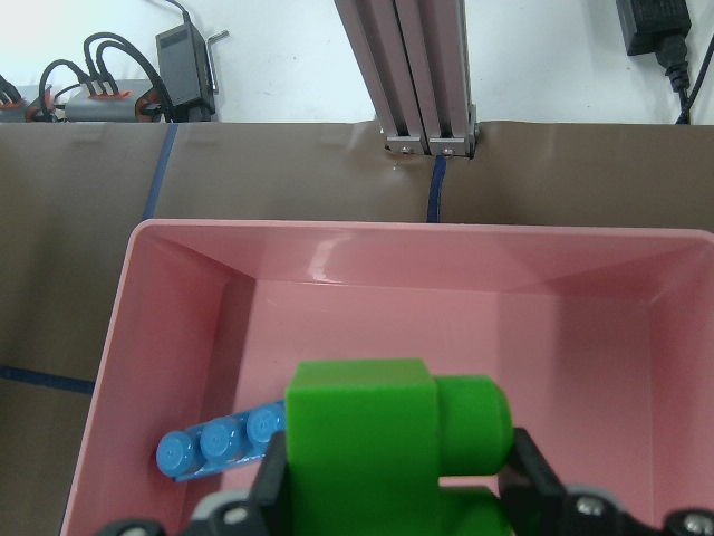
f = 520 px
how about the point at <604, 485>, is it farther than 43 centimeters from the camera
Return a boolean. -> false
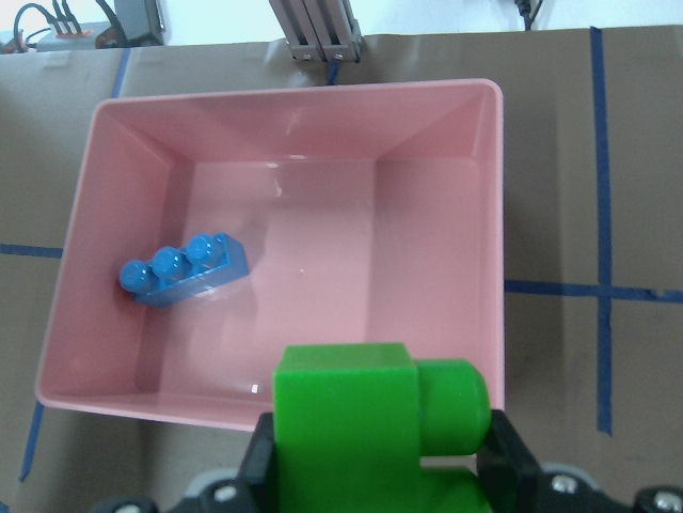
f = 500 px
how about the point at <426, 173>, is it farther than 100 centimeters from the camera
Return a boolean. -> false
